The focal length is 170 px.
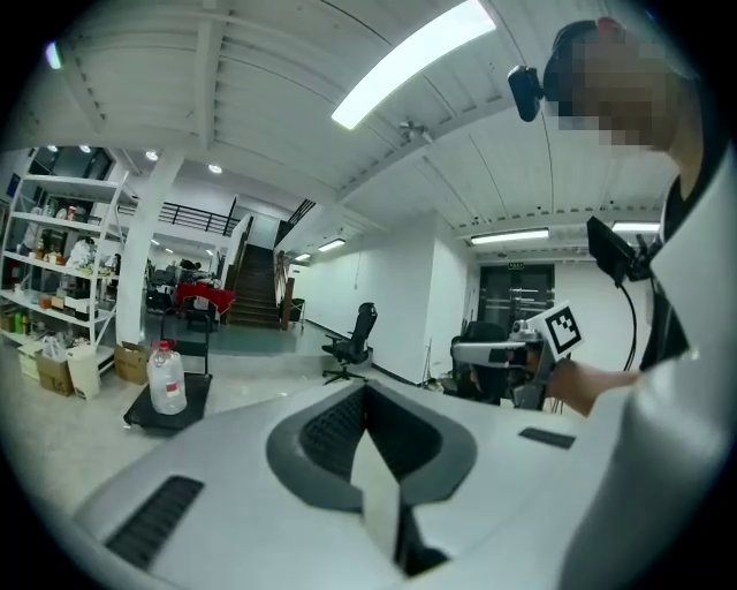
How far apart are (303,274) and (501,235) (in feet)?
19.838

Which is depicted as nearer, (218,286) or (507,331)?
(218,286)

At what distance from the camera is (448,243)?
2.896 metres

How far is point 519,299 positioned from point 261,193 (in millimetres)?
9655

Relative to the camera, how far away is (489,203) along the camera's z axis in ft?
6.751

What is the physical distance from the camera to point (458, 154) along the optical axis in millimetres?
1435

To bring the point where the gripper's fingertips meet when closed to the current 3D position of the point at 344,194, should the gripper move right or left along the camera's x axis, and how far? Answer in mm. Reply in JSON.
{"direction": "left", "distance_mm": 305}

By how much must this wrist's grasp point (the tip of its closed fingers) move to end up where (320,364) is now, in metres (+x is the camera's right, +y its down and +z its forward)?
(-0.697, 1.032, 2.449)

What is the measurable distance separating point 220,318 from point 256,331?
0.843 meters

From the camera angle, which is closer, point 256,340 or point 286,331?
point 256,340

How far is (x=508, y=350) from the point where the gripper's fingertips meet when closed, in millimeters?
199

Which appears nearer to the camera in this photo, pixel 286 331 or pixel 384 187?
pixel 384 187

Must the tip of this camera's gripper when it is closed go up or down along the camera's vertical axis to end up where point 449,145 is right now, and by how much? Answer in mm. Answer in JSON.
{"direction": "up", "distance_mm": 1590}

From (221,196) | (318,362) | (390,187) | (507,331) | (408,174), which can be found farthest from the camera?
(221,196)

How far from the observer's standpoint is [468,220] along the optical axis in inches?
105.39

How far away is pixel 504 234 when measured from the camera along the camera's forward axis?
6.720ft

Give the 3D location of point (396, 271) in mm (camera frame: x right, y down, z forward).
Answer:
(574, -431, 3099)

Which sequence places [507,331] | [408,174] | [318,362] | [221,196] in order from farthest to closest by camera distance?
[221,196], [507,331], [318,362], [408,174]

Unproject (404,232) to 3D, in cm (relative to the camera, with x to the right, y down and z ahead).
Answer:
(73.6, -116.8, 307.2)

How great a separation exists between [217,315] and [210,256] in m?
5.427

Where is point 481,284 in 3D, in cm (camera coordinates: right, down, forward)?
(315.6, -30.0, 418.0)

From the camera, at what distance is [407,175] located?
6.421ft

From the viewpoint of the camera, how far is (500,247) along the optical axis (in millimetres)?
3309

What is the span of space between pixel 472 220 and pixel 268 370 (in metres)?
4.009

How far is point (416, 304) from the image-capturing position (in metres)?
2.680

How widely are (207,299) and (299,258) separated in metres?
4.101

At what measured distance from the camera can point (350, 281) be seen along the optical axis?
4.195 meters
